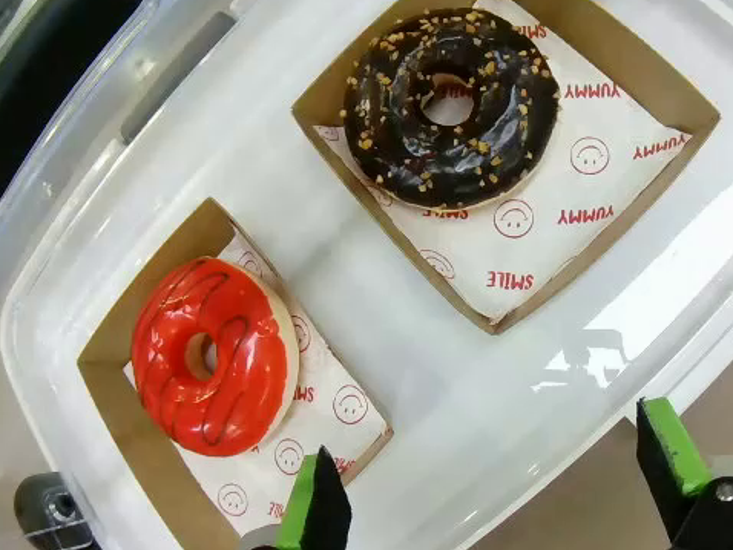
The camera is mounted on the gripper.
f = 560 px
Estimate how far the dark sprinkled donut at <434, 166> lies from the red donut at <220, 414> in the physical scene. 144 mm
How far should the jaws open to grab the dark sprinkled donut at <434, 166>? 92 mm
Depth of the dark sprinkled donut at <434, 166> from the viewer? 223 mm
